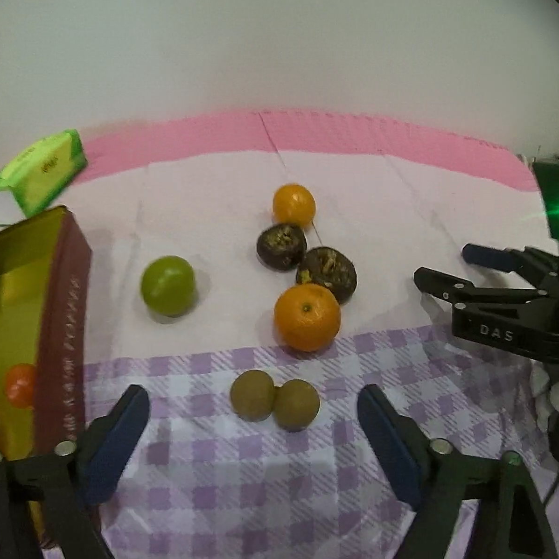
**The dark round fruit at (x=324, y=266) is where the red tomato at (x=21, y=375) has to end up. Which way does it move, left or right?**
right

**Is the large orange at (x=306, y=312) narrow enough for the robot's fingers, which open to 7 centimeters? Reply YES or NO.**
YES

**To get to the large orange at (x=306, y=312), must the red tomato at (x=21, y=375) move right or left in the picture?**
right

**which way does the dark round fruit at (x=324, y=266) move in the image to get to the red tomato at (x=21, y=375), up or down?**
down

